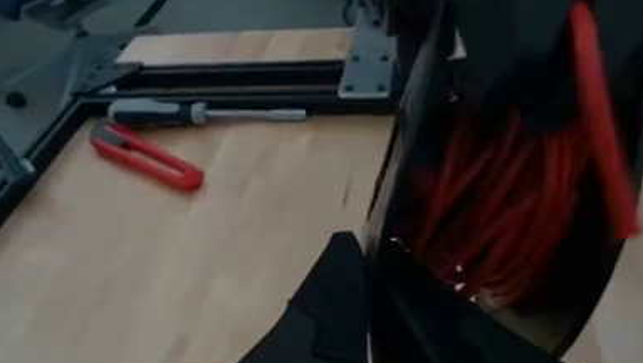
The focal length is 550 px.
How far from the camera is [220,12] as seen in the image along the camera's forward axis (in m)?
2.616

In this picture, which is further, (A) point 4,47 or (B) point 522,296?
(A) point 4,47

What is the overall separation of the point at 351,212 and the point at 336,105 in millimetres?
135

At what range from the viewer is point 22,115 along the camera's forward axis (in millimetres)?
2160

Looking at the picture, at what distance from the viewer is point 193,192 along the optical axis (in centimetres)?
47.6

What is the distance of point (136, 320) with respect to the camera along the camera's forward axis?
15.08 inches

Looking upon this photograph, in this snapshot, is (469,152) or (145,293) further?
(145,293)

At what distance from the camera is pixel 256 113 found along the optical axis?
1.762ft

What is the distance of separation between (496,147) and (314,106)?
0.440 m

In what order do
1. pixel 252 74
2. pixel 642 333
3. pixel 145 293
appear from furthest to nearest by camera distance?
pixel 252 74
pixel 145 293
pixel 642 333

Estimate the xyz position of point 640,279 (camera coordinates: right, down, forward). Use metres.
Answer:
(0.210, 0.064, 0.356)

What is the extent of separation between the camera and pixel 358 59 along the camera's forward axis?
1.840ft

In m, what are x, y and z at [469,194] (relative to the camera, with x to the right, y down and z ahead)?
(0.027, 0.002, 0.101)

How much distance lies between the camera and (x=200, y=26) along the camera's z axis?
99.46 inches

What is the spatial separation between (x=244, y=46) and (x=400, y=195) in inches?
23.31

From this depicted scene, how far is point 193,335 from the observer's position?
368mm

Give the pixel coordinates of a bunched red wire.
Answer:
(496, 205)

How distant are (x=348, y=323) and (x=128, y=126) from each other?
0.527 m
